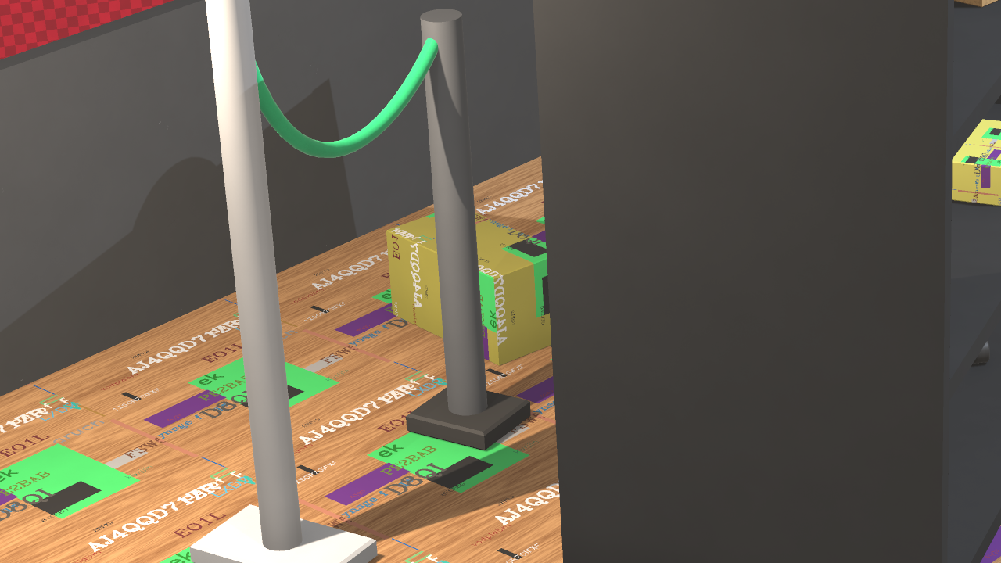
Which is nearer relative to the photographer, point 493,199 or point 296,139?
point 296,139

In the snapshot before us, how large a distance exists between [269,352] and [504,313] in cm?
34.9

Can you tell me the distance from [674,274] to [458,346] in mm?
315

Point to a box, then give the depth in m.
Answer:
(500,285), 2.000 m

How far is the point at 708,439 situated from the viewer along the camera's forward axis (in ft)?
5.42

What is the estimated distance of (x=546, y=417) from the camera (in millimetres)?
1941

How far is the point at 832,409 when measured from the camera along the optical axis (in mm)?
1608

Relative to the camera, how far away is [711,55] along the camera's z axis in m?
1.55

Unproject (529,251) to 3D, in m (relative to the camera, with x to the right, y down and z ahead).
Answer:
(0.022, -0.023, 2.036)

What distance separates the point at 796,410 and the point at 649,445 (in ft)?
0.34

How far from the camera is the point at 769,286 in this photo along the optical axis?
1.59 metres

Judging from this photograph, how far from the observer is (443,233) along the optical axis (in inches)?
73.39

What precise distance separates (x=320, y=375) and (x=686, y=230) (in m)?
0.50

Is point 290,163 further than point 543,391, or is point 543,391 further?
point 290,163

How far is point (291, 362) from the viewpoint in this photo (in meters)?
2.05

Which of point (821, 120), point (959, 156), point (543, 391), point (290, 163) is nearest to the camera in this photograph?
point (821, 120)

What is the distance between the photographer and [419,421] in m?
1.92

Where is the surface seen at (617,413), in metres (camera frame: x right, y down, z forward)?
(0.073, 0.082, 1.672)
